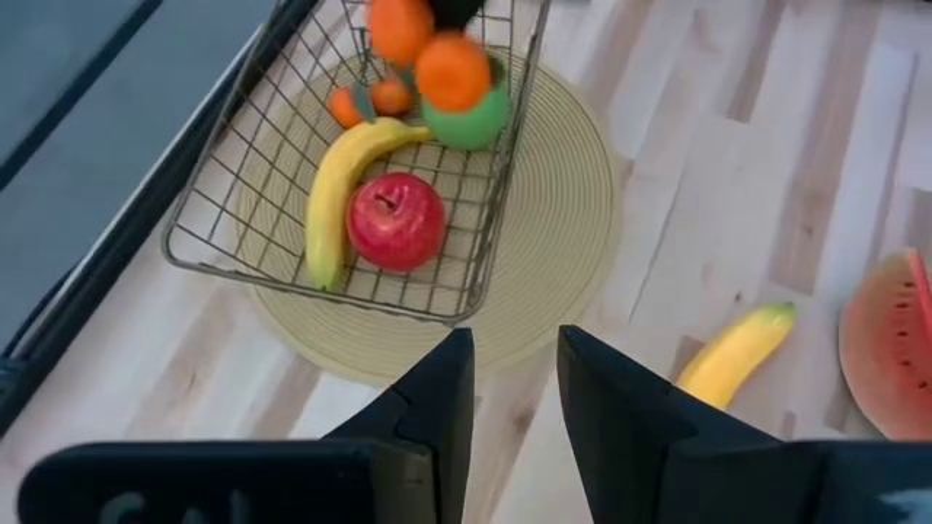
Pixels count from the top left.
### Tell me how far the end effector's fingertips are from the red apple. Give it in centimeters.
about 27.8 centimetres

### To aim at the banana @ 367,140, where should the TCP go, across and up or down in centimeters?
left by 10.7 centimetres, up by 1.7 centimetres

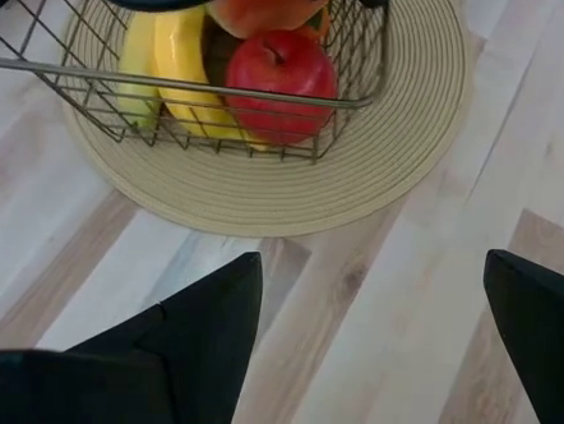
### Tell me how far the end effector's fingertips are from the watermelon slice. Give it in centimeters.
about 21.6 centimetres

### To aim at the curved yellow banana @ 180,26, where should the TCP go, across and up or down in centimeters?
left by 12.9 centimetres, up by 7.2 centimetres

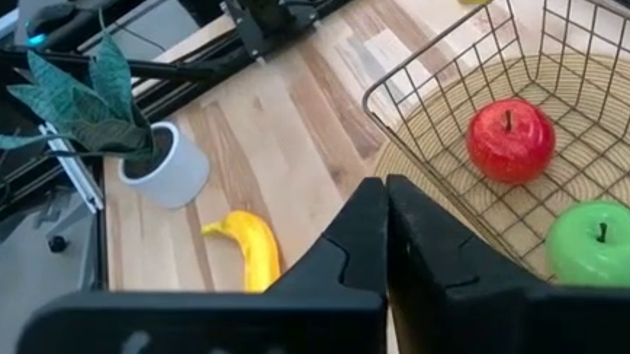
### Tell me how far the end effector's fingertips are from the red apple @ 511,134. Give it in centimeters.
about 36.2 centimetres

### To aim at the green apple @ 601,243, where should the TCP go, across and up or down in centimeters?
right by 18.9 centimetres, down by 15.6 centimetres

